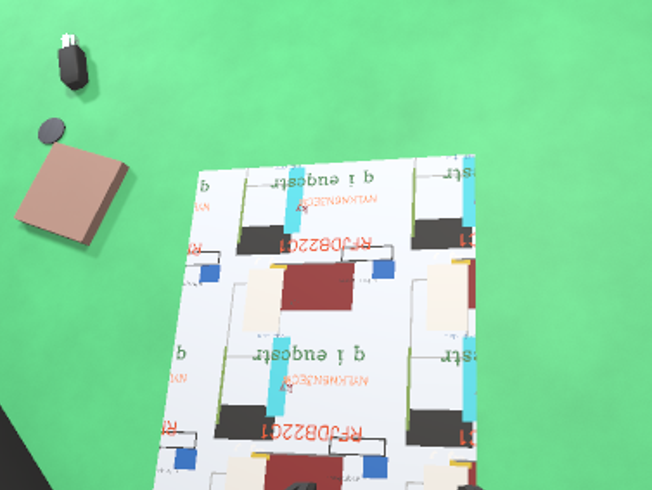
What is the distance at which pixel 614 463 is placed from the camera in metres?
0.300

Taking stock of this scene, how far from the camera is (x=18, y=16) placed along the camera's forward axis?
579 mm

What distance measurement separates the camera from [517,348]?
1.111 feet

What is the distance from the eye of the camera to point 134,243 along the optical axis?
0.451 meters

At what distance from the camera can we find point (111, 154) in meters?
0.488

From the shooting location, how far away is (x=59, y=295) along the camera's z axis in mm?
454

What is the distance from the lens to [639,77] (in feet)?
1.241

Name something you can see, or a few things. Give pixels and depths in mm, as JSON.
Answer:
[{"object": "coin", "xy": [51, 130], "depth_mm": 513}, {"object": "tile", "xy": [71, 193], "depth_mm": 474}, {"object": "plug", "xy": [73, 63], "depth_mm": 515}]

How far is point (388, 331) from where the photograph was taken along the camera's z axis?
367 millimetres
